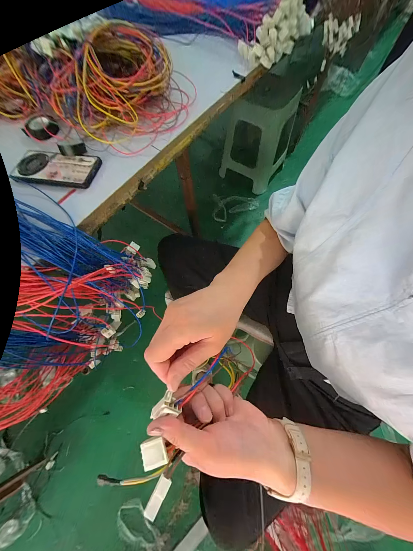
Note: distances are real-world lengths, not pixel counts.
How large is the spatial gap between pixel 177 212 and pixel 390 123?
1.03m

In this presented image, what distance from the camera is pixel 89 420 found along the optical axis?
853mm

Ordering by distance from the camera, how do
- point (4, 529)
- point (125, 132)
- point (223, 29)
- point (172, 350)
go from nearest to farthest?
point (172, 350)
point (125, 132)
point (223, 29)
point (4, 529)

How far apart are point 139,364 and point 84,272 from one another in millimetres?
780

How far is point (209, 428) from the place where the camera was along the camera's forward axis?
182 millimetres

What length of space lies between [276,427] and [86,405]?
1.01m

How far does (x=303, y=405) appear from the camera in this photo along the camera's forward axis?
0.41 meters

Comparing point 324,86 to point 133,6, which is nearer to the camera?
point 133,6

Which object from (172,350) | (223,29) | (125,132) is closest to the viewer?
(172,350)

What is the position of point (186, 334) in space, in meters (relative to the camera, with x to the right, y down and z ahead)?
(-0.018, 0.055, 0.176)

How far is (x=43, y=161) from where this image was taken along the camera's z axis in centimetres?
36.6

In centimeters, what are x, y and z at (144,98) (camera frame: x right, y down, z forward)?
(-13.2, -37.6, 40.5)

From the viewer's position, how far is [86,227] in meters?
0.34

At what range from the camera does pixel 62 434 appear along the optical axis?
828mm

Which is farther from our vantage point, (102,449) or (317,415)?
(102,449)

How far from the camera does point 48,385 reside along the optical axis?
1.199 ft

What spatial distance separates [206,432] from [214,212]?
3.817ft

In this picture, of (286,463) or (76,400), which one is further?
(76,400)

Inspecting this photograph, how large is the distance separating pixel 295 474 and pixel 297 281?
0.711 feet

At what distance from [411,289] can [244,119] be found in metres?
1.10

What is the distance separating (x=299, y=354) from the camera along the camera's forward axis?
0.36 metres

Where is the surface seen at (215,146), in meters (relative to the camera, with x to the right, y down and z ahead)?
(0.052, -0.741, 1.090)

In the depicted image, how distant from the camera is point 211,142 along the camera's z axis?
1045 mm
